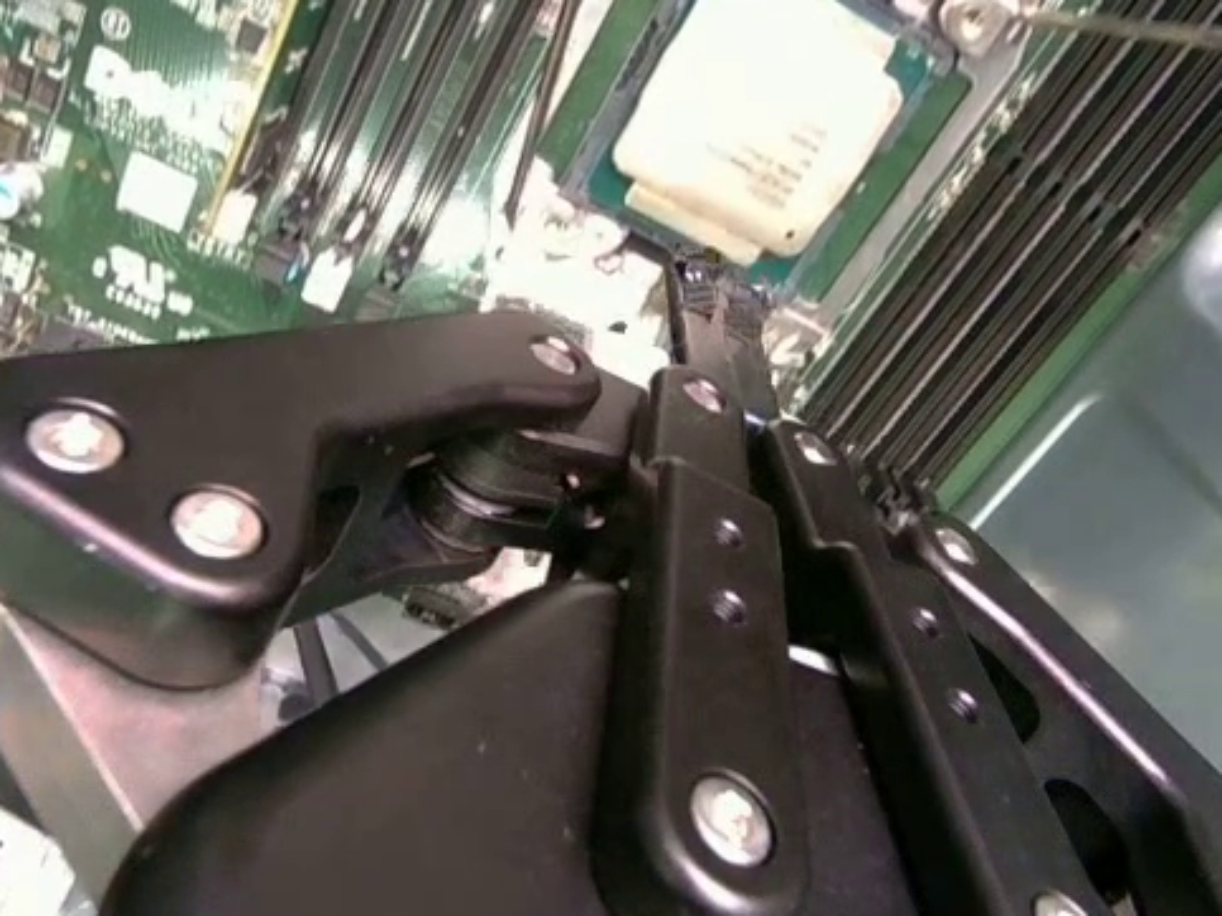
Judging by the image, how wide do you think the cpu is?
0.043 meters

